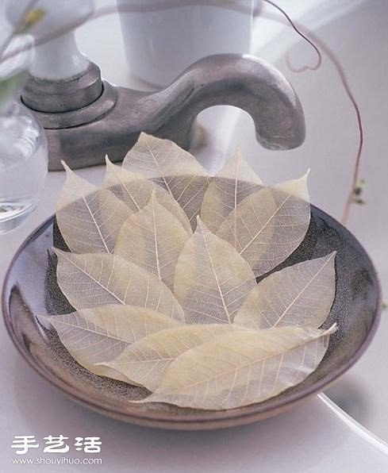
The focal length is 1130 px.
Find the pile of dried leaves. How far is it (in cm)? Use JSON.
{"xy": [191, 278], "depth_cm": 59.5}
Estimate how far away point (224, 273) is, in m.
0.595
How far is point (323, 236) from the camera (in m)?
0.630
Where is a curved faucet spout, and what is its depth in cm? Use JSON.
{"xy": [240, 94], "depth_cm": 72.5}
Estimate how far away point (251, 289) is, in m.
0.598
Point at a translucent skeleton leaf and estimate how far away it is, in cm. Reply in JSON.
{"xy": [242, 368], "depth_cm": 54.3}
